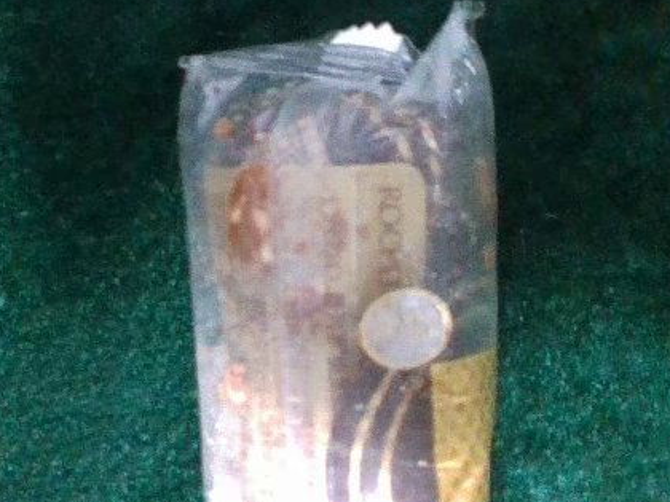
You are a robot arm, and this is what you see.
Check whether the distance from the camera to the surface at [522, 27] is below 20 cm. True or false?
true
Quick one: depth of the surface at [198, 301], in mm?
148 mm
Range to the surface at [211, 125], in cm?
14.2 cm
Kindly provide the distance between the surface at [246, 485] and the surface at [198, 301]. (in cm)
2.8 cm
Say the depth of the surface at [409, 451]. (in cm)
13.3 cm
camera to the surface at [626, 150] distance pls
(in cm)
15.7 cm
